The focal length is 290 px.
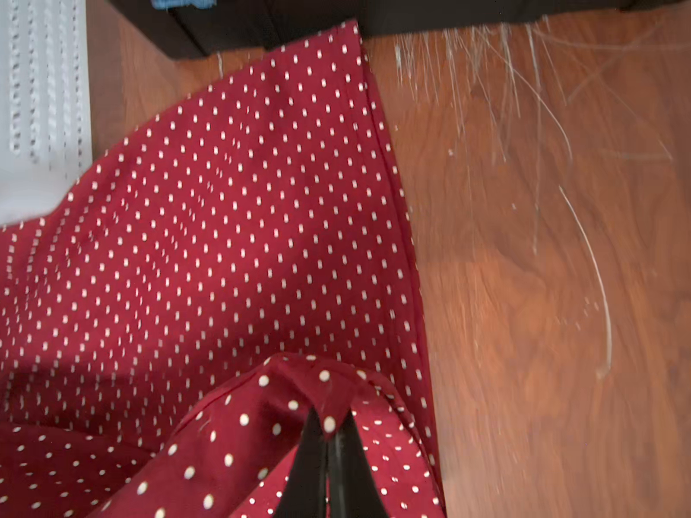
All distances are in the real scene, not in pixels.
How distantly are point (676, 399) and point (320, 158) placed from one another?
27.1cm

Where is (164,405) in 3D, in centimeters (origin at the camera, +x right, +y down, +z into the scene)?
(-13.1, 9.9, 20.6)

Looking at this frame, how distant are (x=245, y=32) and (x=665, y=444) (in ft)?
1.229

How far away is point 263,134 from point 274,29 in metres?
0.067

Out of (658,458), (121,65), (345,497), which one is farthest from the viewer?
(121,65)

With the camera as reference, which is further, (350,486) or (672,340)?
(672,340)

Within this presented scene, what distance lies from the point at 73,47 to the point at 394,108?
0.294 meters

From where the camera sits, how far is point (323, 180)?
21.3 cm

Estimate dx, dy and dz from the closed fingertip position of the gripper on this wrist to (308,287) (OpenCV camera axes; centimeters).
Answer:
(-2.5, -3.1, 11.2)

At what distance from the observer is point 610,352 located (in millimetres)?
191

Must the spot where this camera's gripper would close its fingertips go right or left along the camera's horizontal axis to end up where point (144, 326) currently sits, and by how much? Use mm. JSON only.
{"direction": "left", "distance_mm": 150}

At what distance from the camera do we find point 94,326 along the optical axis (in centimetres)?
21.7

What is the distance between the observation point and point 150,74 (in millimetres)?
244

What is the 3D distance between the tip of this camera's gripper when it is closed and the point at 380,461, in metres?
0.088

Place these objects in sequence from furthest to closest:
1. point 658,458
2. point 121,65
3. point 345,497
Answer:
point 121,65, point 658,458, point 345,497

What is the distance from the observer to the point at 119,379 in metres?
0.212

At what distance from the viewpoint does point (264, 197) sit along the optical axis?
0.212m

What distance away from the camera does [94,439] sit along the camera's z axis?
202 millimetres

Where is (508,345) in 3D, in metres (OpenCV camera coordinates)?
(0.109, 0.054, 0.199)

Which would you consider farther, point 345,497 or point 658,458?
point 658,458

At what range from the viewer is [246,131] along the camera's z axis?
8.48 inches

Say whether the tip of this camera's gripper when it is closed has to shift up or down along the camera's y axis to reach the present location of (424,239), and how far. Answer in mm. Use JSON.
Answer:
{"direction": "up", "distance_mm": 63}

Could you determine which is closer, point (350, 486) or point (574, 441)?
point (350, 486)

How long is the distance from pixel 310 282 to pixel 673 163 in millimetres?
251

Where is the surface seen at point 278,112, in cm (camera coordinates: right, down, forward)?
(-5.0, -10.1, 21.3)

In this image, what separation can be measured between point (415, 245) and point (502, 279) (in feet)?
0.202

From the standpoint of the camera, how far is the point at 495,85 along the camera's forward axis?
0.210m
